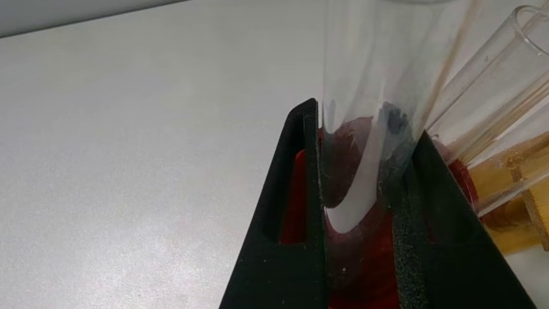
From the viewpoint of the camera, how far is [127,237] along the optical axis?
25.8 cm

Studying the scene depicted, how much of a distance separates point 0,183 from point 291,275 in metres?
0.263

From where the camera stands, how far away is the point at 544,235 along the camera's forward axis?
6.15 inches

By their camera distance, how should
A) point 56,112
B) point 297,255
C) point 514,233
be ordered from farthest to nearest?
point 56,112 → point 514,233 → point 297,255

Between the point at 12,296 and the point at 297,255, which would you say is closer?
the point at 297,255

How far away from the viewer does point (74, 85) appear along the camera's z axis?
29.4cm

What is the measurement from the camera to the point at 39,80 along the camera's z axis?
0.297 m

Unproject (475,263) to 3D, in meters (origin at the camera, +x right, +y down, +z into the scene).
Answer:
(0.037, 0.020, 0.074)

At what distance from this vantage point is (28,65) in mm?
302

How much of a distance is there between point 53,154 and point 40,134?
1.8 centimetres

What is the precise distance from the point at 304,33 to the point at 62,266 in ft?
0.685

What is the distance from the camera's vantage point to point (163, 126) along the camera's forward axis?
0.278 metres

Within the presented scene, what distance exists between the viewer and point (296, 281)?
7.6 centimetres

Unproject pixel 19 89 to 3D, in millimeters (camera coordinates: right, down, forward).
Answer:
(-171, -44, 296)

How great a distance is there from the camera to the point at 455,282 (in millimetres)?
71

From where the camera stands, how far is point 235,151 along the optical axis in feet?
0.881

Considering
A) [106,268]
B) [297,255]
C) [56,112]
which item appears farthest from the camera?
[56,112]

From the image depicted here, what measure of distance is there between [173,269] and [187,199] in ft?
0.132

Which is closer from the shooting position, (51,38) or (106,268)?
(106,268)

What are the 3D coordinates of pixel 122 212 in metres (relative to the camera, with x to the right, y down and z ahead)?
(-0.090, 0.034, 0.263)

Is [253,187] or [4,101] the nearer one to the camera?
[253,187]

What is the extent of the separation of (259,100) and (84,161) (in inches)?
4.56

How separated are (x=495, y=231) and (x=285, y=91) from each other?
152 mm
